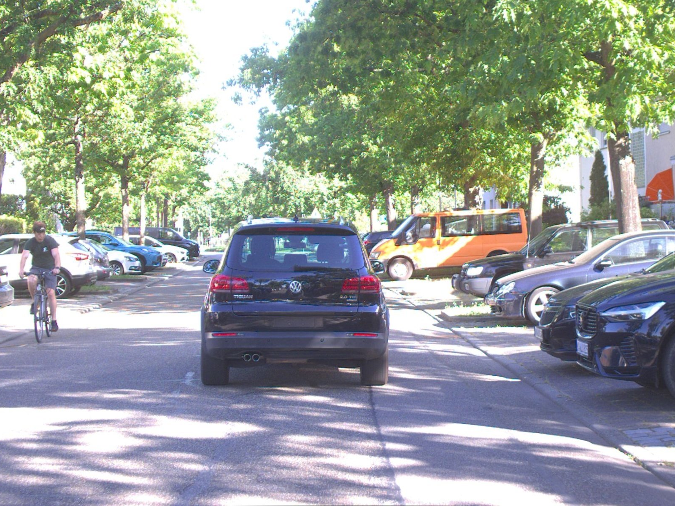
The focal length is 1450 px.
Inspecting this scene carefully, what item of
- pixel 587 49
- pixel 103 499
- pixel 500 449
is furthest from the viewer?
pixel 587 49

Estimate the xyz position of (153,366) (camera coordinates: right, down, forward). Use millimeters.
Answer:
(-2097, 1284, 16513)

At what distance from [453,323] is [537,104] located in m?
5.46

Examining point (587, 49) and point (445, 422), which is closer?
point (445, 422)

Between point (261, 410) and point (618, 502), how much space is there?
478 centimetres

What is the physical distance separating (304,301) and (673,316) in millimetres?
3355

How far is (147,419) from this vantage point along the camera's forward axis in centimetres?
1186

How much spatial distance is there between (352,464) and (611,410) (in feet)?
12.4

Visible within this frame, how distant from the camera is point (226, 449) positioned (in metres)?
10.2

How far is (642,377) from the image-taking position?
11.9 m

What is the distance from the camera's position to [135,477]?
9028 millimetres

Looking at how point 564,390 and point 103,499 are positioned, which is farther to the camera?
point 564,390

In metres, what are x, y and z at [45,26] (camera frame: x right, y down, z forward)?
(-5.54, -4.28, 27.49)

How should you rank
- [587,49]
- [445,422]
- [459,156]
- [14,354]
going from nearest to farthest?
1. [445,422]
2. [14,354]
3. [587,49]
4. [459,156]

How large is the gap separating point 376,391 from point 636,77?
11.4 metres

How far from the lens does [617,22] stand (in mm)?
21930

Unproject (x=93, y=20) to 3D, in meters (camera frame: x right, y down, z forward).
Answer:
(-5.51, -5.22, 32.64)

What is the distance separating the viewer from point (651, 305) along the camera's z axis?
1180 centimetres

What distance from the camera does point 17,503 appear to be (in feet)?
27.5

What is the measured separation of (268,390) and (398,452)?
4.01 m

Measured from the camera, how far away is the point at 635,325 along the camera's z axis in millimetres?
11864

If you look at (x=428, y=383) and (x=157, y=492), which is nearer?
(x=157, y=492)

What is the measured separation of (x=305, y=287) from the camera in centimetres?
1315
